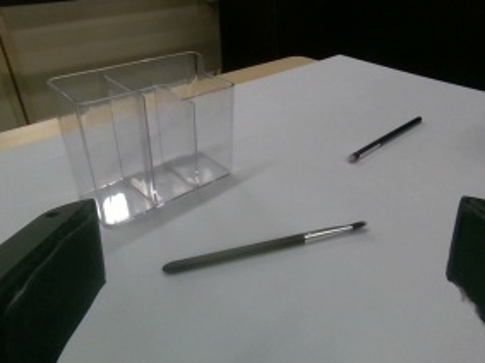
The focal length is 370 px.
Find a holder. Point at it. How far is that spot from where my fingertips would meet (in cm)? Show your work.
Where the fingertips would meet: at (270, 212), depth ≈ 11.4 cm
Holder: at (146, 108), depth ≈ 25.1 cm
Ahead = object depth - fingertip depth = 25.1 - 11.4 = 13.7 cm
Right of the fingertips ≈ -7.2 cm
Down from the fingertips ≈ -6.1 cm
Straight-line distance = √(ahead² + right² + down²) = √(13.7² + (-7.2)² + (-6.1)²) = 16.6 cm
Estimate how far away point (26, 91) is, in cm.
136.4
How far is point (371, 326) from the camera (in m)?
0.216
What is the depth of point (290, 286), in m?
0.240
